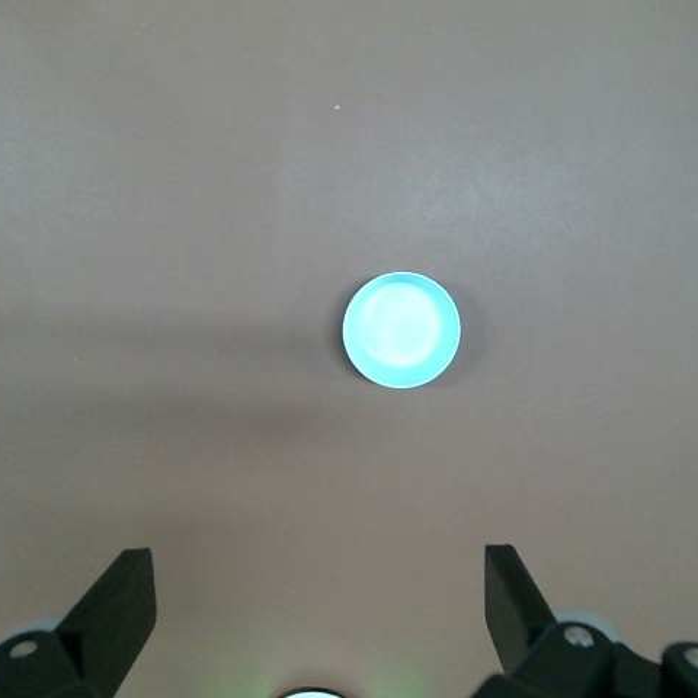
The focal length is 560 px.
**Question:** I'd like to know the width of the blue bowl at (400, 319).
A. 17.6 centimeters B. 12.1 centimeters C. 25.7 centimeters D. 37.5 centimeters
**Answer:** B. 12.1 centimeters

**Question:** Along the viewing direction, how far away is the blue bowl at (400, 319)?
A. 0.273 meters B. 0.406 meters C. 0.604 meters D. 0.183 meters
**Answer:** C. 0.604 meters

